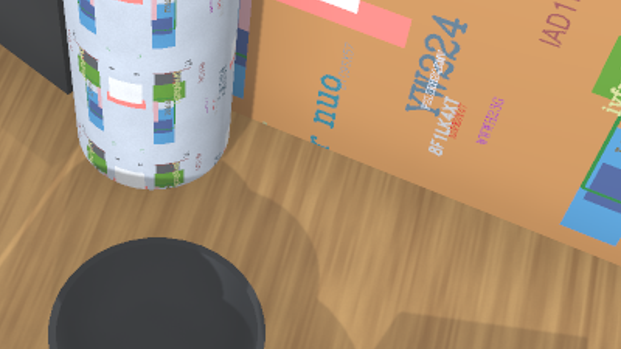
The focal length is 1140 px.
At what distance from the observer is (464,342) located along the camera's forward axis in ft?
1.536

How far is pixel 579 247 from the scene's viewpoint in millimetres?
498

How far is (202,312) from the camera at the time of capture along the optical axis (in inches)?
18.00

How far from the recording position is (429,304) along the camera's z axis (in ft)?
1.564

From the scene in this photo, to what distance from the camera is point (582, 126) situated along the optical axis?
44.4cm
